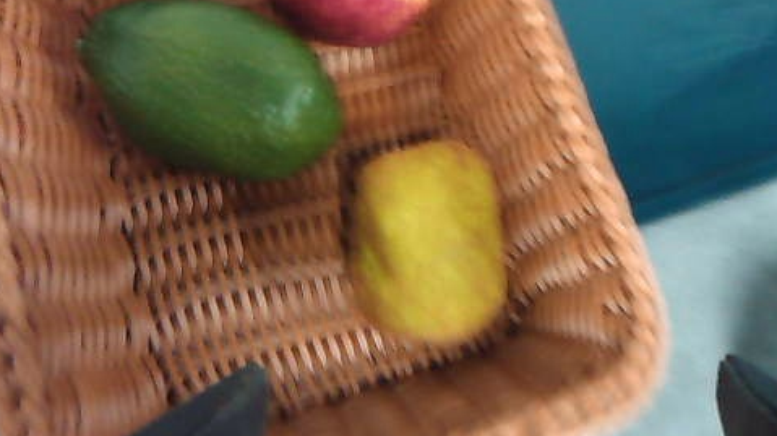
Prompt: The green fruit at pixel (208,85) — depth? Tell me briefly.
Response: 0.235 metres from the camera.

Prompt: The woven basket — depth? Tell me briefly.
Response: 0.252 metres from the camera.

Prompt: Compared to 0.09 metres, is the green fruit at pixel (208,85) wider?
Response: No.

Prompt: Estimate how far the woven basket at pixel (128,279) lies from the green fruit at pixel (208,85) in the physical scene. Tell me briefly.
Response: Around 0.074 metres.

